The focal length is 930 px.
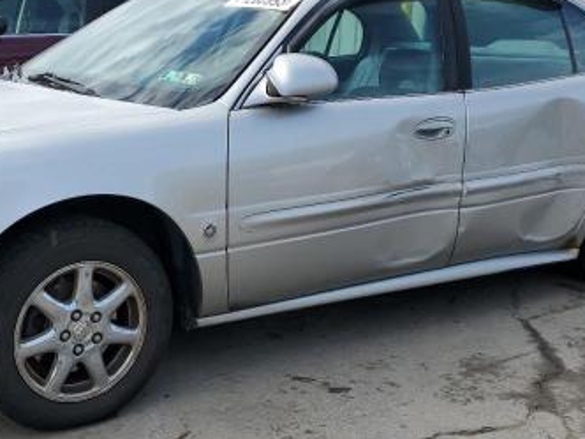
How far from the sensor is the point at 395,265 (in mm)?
3834

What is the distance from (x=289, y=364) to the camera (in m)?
3.72

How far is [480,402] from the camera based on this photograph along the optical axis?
11.4ft

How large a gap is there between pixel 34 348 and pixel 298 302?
1.10m

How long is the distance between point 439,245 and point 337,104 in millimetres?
803

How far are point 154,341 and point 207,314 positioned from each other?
25 cm

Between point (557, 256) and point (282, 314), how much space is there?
132 cm

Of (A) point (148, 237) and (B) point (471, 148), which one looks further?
(B) point (471, 148)

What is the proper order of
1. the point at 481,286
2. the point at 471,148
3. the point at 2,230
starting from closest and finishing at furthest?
the point at 2,230 → the point at 471,148 → the point at 481,286

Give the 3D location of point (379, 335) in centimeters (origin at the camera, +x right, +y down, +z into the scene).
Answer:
(37, 50, 407)

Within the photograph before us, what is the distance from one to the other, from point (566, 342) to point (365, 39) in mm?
1542

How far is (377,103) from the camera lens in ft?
12.1

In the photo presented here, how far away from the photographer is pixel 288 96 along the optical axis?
10.7ft

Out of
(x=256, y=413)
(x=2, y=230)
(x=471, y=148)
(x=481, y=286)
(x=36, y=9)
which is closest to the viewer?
(x=2, y=230)

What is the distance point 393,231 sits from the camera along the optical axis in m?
3.75

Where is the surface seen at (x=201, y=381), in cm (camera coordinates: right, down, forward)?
(-34, 61, 351)

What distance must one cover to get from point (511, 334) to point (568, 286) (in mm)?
835

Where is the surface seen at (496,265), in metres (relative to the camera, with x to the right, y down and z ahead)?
(0.89, 0.20, 4.25)

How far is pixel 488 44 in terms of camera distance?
13.7 feet

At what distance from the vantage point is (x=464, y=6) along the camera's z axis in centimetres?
412

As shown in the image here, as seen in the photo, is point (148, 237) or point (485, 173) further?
point (485, 173)

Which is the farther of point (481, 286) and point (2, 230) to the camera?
point (481, 286)

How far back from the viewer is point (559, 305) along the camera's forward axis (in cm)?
458
